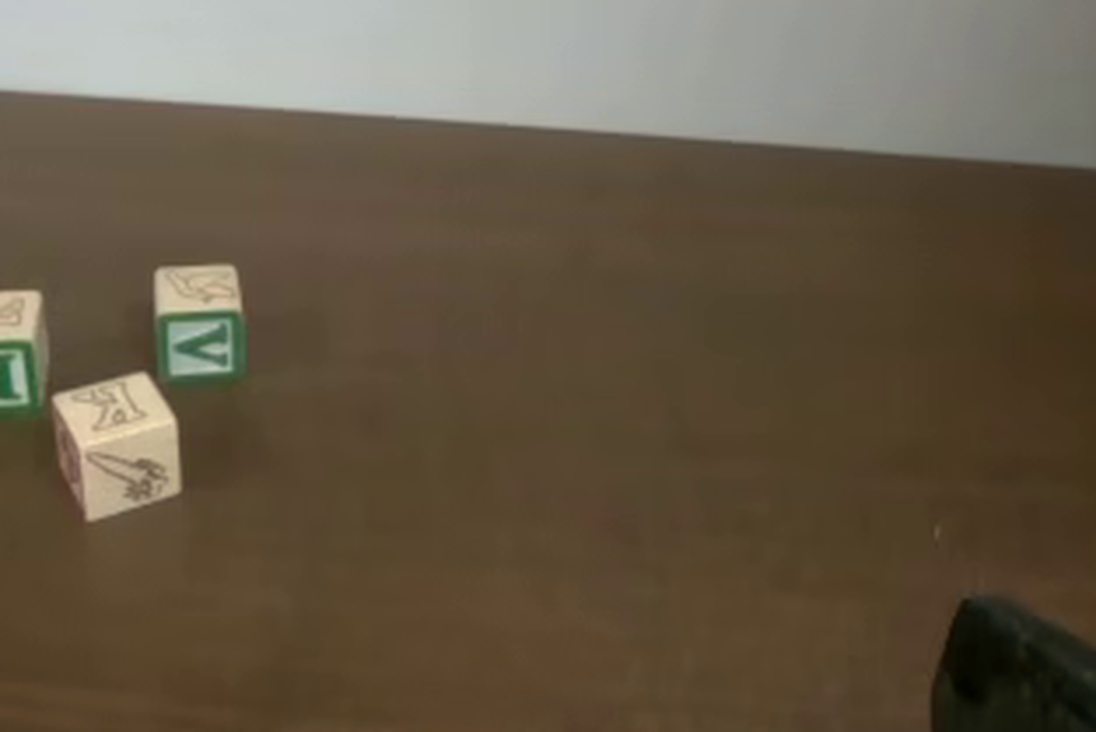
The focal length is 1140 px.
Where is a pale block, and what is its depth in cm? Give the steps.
Position in the image: (110, 415)
Endpoints: (100, 382), (136, 507)
Size in the image = sqrt((136 - 100)**2 + (507 - 382)**2) = 130 px
True size ~ 4.0 cm
Distance from the camera = focal length * true size / size in the image = 1140 * 4.0 / 130 = 35.1 cm
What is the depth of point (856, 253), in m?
0.527
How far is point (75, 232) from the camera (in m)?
0.500
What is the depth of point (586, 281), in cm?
49.0
